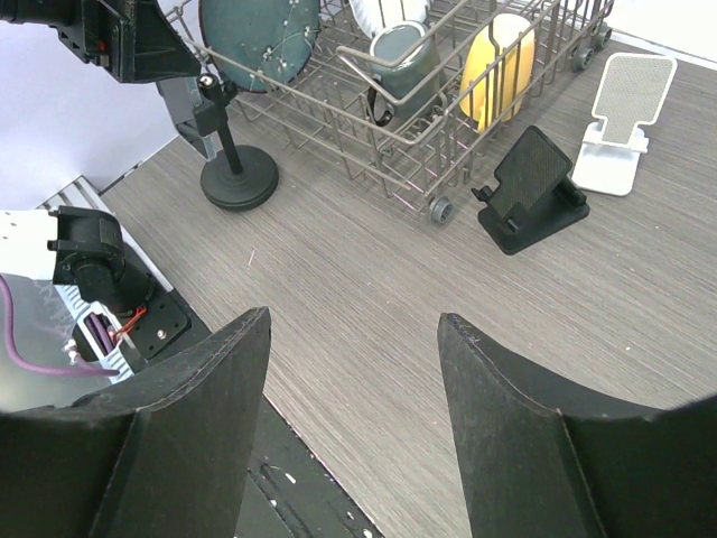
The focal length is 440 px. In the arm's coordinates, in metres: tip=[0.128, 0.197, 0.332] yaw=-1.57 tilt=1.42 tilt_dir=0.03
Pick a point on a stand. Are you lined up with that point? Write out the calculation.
Stand: pixel (536, 202)
Spot straight below the gripper: (432, 458)
Gap right in the picture ≈ 0.130 m
Gap up in the picture ≈ 0.227 m
Picture right, in the arm's axes = (cos(yaw), sin(yaw)) = (cos(-1.57), sin(-1.57)) = (0.001, -1.000)
Picture up, in the arm's axes = (-sin(yaw), cos(yaw)) = (1.000, 0.001)
Move = gap right · picture right + gap up · picture up = 0.130 · (0.001, -1.000) + 0.227 · (1.000, 0.001) = (0.227, -0.130) m
Target = tip + move = (0.128, 0.197) + (0.227, -0.130) = (0.355, 0.067) m
Length of the move = √(0.227² + (-0.130)²) = 0.262 m
Lined up (within 0.02 m)? 0.262 ≥ 0.02, so no
